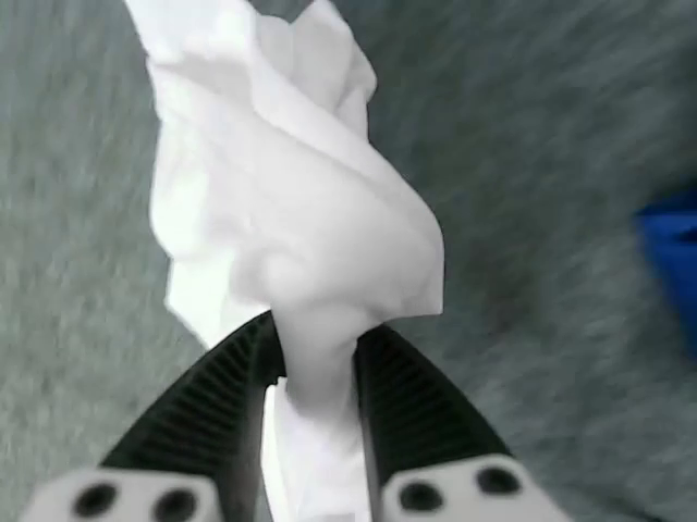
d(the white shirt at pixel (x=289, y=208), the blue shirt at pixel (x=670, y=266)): 0.149 metres.
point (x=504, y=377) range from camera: 0.216 metres.
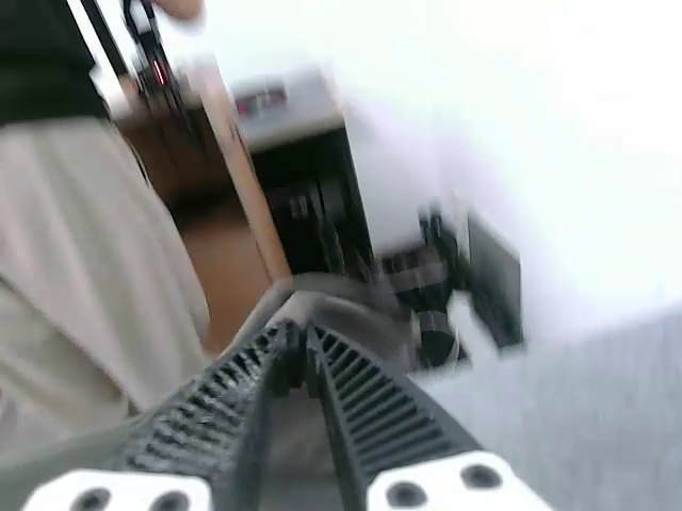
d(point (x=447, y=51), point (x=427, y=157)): 0.415 metres.
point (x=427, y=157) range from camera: 1.435 metres.
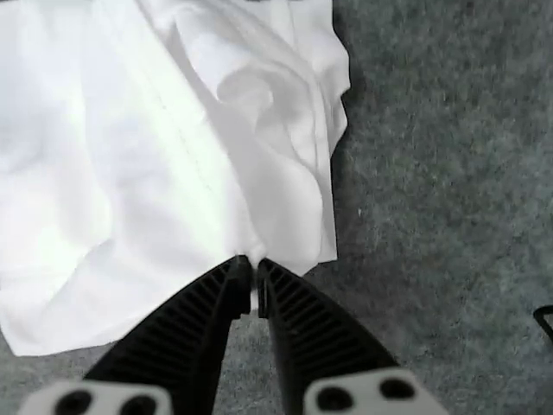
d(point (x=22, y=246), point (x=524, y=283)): 0.269 metres.
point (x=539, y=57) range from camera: 0.186 metres.
